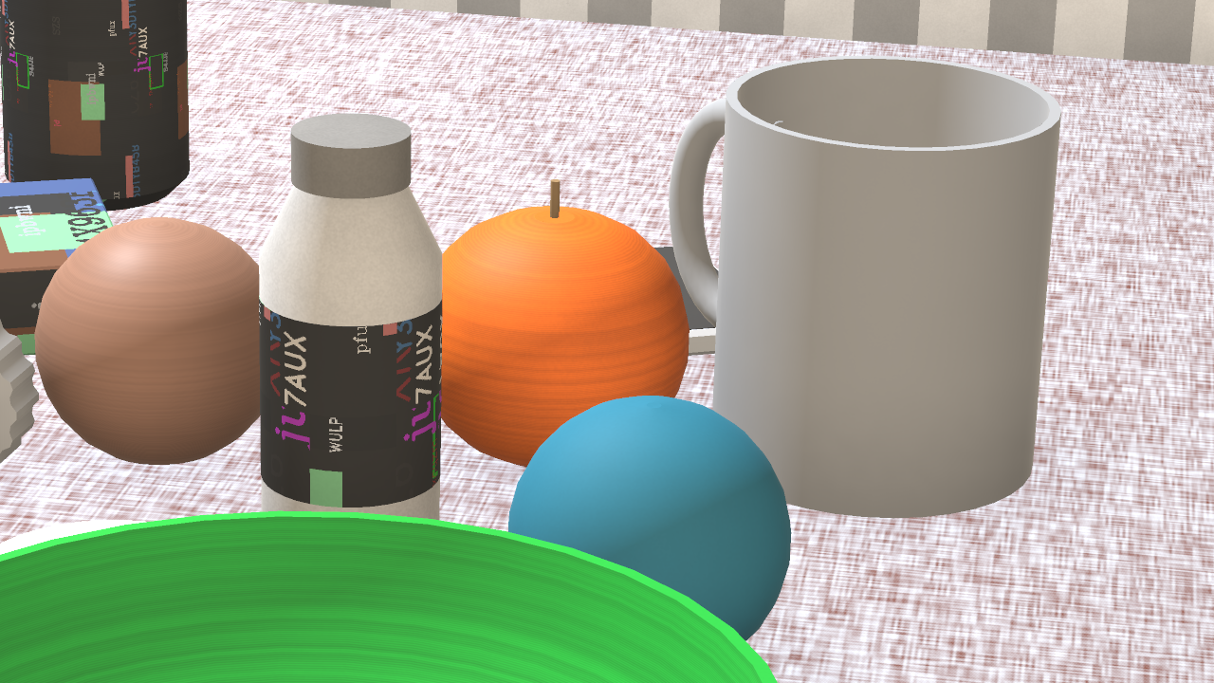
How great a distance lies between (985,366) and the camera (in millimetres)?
857

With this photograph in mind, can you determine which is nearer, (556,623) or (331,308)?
(556,623)

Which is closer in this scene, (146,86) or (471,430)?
(471,430)

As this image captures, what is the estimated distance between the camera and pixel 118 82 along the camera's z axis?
3.491 feet

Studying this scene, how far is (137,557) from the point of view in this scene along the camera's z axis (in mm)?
701

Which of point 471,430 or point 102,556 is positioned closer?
point 102,556

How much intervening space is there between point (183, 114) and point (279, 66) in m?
0.165

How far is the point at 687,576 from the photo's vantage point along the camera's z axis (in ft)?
2.410

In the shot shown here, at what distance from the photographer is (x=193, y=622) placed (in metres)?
0.705

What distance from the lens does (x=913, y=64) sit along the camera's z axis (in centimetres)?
90.8

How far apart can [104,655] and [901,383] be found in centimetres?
24.7

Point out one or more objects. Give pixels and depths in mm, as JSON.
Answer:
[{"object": "ball", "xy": [664, 502], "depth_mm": 734}, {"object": "bottle", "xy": [351, 328], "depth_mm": 806}]

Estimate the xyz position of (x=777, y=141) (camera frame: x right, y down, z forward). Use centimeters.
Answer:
(4.4, -5.2, 84.2)

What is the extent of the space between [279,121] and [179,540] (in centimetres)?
49.7

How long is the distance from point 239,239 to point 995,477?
0.301 metres

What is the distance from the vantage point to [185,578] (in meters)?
0.705

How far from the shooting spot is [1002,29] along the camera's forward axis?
130.1 centimetres

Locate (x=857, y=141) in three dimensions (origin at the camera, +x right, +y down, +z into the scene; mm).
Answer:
(71, -56, 917)
